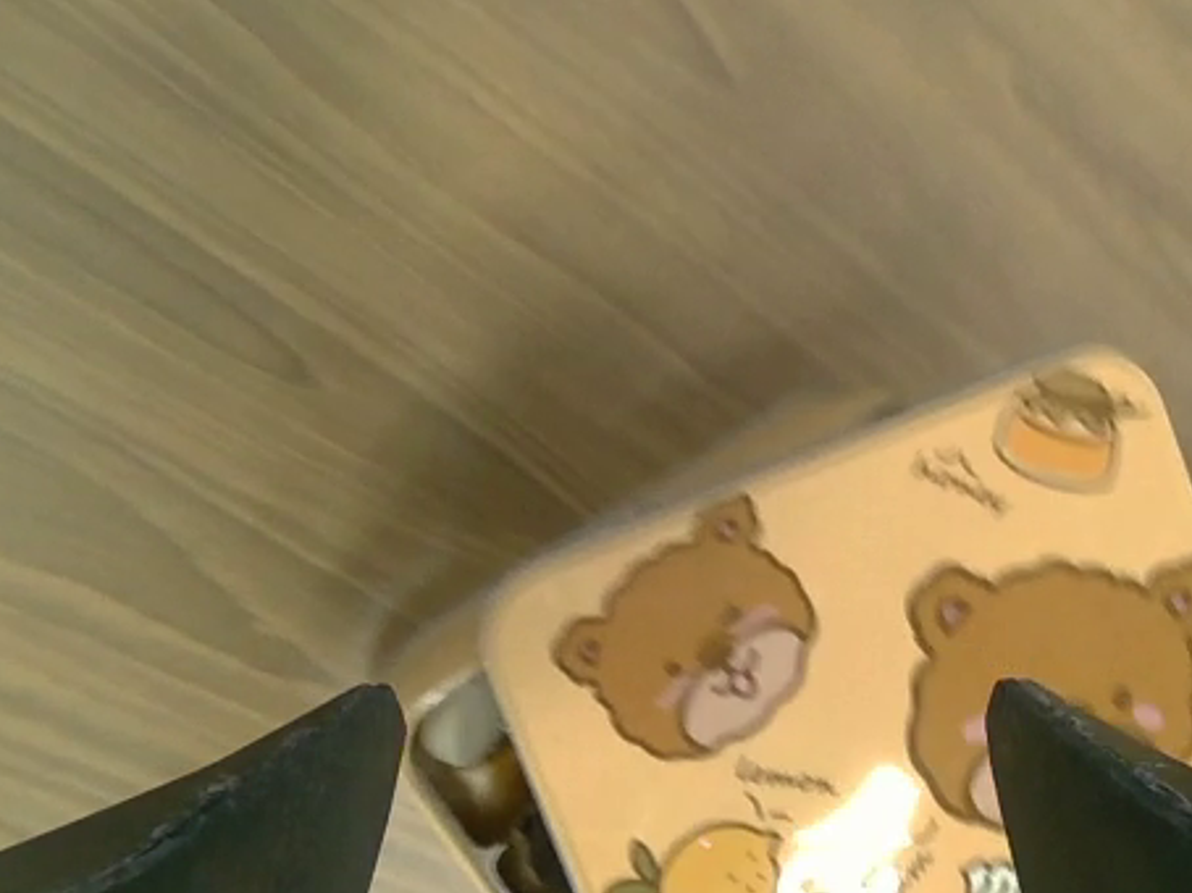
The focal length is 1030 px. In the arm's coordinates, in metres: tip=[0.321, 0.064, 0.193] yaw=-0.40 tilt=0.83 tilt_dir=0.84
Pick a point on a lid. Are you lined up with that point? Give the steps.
Lid: at (741, 681)
Going straight down, the gripper lands at: (562, 624)
Gap right in the image ≈ 0.039 m
Gap up in the image ≈ -0.014 m
Image right, in the arm's axes = (cos(yaw), sin(yaw)) = (cos(-0.40), sin(-0.40)) = (0.921, -0.389)
Image up, in the arm's axes = (-sin(yaw), cos(yaw)) = (0.389, 0.921)
Move = gap right * image right + gap up * image up = 0.039 * (0.921, -0.389) + (-0.014) * (0.389, 0.921) = (0.030, -0.028) m
New position = tip + move = (0.321, 0.064) + (0.030, -0.028) = (0.351, 0.036) m
Distance to move = sqrt(0.030^2 + (-0.028)^2) = 0.041 m
Lined up (within 0.02 m)? 0.041 >= 0.02, so no
